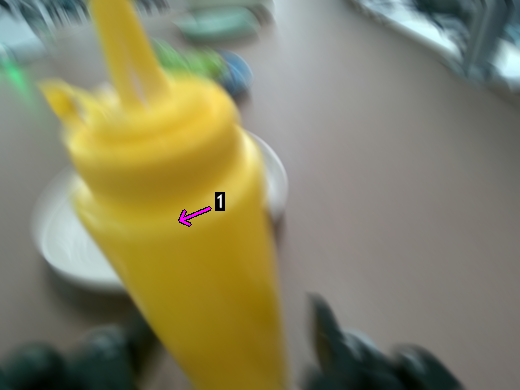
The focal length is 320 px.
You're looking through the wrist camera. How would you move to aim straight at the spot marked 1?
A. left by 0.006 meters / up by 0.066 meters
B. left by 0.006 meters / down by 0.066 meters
A

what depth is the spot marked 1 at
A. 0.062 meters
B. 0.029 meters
A

